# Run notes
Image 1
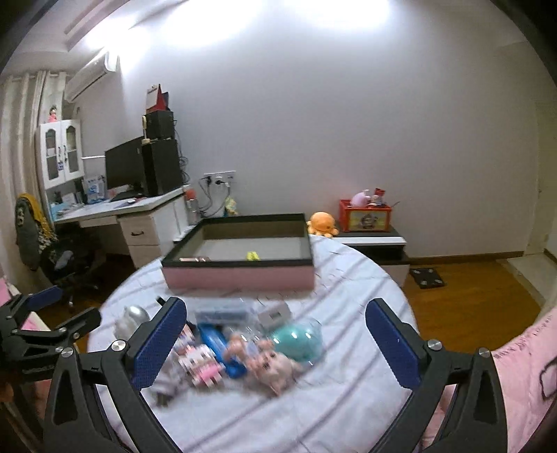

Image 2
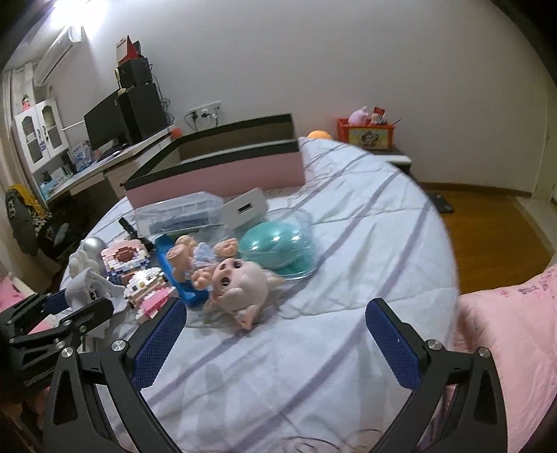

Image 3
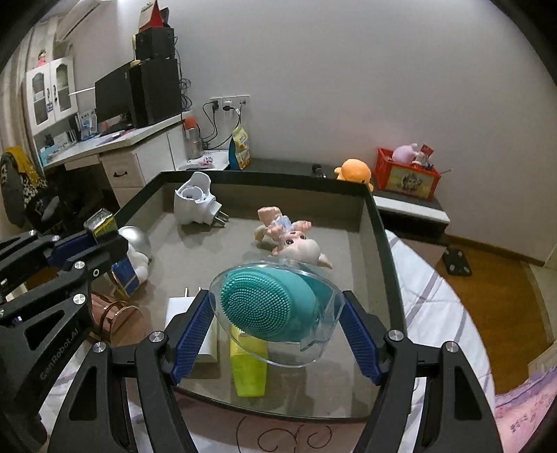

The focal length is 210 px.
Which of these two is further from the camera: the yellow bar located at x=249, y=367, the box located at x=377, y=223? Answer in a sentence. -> Between the yellow bar located at x=249, y=367 and the box located at x=377, y=223, the greater distance from the camera belongs to the box.
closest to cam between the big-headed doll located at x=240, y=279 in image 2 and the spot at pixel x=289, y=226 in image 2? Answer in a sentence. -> Of the spot at pixel x=289, y=226 in image 2 and the big-headed doll located at x=240, y=279 in image 2, the one nearer the lens is the big-headed doll located at x=240, y=279 in image 2.
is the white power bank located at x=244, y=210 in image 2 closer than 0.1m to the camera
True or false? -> False.
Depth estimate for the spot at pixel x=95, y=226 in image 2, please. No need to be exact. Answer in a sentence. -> From the lens, the spot at pixel x=95, y=226 in image 2 is about 0.30m away.
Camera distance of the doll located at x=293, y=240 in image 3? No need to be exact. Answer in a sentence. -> From where the picture was taken, the doll located at x=293, y=240 in image 3 is about 0.18m away.
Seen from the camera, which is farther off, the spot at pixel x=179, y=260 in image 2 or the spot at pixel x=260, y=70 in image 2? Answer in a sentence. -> Seen from the camera, of the spot at pixel x=179, y=260 in image 2 and the spot at pixel x=260, y=70 in image 2 the further one is the spot at pixel x=260, y=70 in image 2.
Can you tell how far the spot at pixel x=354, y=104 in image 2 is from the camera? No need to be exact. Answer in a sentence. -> The camera sees the spot at pixel x=354, y=104 in image 2 at a depth of 1.15m.
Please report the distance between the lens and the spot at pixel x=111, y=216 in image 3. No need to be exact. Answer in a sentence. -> The spot at pixel x=111, y=216 in image 3 has a depth from the camera of 0.13m.
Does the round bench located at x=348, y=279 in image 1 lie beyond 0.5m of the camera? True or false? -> False.
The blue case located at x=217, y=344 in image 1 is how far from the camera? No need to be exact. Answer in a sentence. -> Seen from the camera, the blue case located at x=217, y=344 in image 1 lies at a depth of 0.23m.
